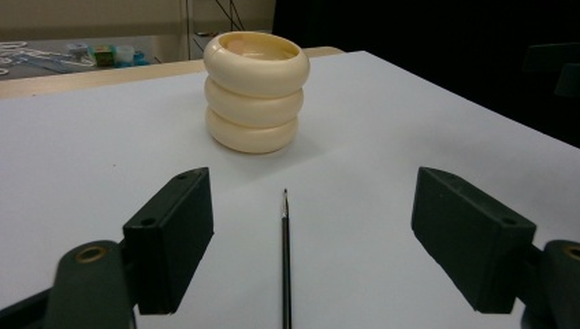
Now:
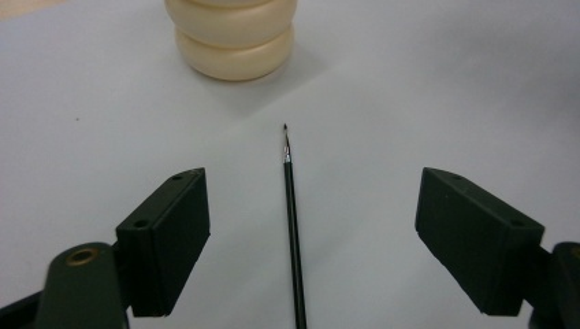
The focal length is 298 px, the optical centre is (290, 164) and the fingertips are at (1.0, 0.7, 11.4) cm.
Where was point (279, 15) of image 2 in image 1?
[289, 108]
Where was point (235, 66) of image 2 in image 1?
[250, 141]
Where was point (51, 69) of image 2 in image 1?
[98, 127]
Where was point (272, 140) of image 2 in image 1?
[274, 200]
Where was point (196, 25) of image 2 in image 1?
[224, 105]
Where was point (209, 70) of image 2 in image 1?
[229, 142]
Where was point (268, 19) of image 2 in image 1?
[280, 110]
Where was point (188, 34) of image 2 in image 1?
[215, 111]
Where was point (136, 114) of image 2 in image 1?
[161, 167]
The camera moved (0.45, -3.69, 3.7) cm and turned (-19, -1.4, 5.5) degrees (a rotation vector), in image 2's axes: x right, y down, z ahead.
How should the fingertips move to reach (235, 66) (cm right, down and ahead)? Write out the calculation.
Match in image 1: (250, 141)
Lens distortion: small
With the camera's turn undone = (250, 141) rotated by (19, 1.4, -5.5) degrees = (247, 39)
Shift in y = 39 - 66 = -27 px
Pixels from centre = 39 - 164 = -125 px
Depth = (focal length × move down - pixels from centre × move ahead) / shift = (298 × (-3.69) - (-125) × 3.7) / (-27) = (-1099.62 - (-462.5)) / (-27) = -637.12 / (-27) = 23.6 cm
Right of the camera = (x - centre x) × depth / focal length = (235 - 290) × 23.6 / 298 = -4.4 cm
Down from the camera = (y - centre y) × depth / focal length = (66 - 164) × 23.6 / 298 = -7.8 cm
From the fingertips = (right, down, depth) - fingertips = (-4.4, -7.8, 23.6) - (1.0, 0.7, 11.4) = (-5.4, -8.5, 12.2) cm
If I closed now, would that point be between the fingertips? no
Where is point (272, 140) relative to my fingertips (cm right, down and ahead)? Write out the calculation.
Match in image 1: (274, 200)
Lens distortion: small
With the camera's turn undone = (274, 200) rotated by (19, 1.4, -5.5) degrees = (280, 101)
Shift in y = 101 - 140 = -39 px
Pixels from centre = 101 - 164 = -63 px
Depth = (focal length × move down - pixels from centre × move ahead) / shift = (298 × (-3.69) - (-63) × 3.7) / (-39) = (-1099.62 - (-233.1)) / (-39) = -866.52 / (-39) = 22.2 cm
Right of the camera = (x - centre x) × depth / focal length = (272 - 290) × 22.2 / 298 = -1.3 cm
Down from the camera = (y - centre y) × depth / focal length = (140 - 164) × 22.2 / 298 = -1.8 cm
From the fingertips = (right, down, depth) - fingertips = (-1.3, -1.8, 22.2) - (1.0, 0.7, 11.4) = (-2.3, -2.5, 10.8) cm
If I closed now, would that point be between the fingertips? no
